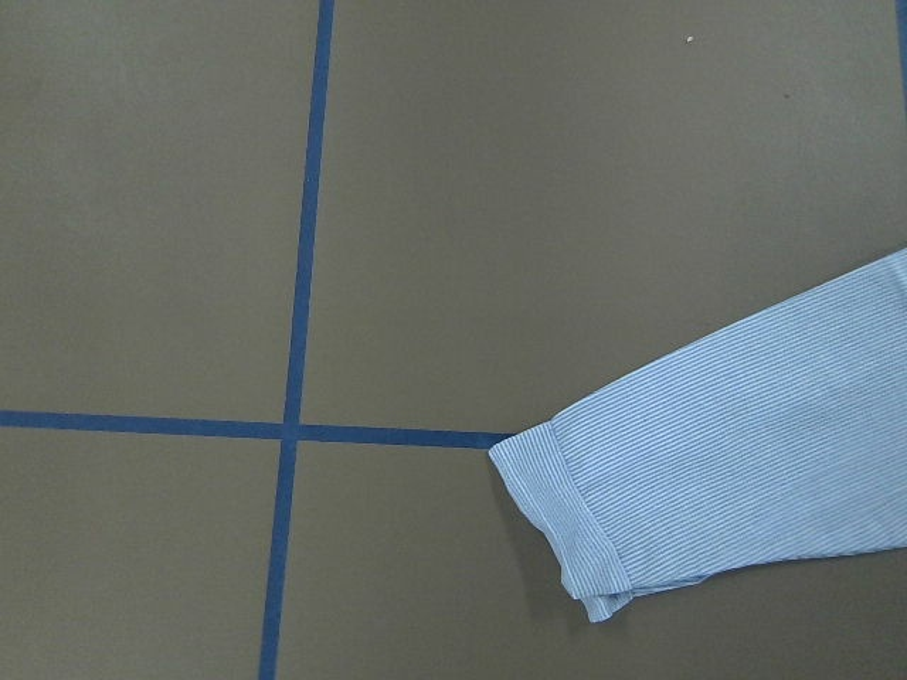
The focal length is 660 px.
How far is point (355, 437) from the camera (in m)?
0.405
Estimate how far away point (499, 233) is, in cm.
42.5
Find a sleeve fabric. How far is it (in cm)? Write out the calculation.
Pixel: (751, 446)
Edges: (694, 343), (788, 559)
Span in pixels = sqrt((788 - 694)^2 + (559 - 343)^2) = 236 px
Actual span ≈ 13.8 cm
Distance = focal length * actual span / span in pixels = 660 * 13.8 / 236 = 38.6 cm
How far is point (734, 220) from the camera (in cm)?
42.6
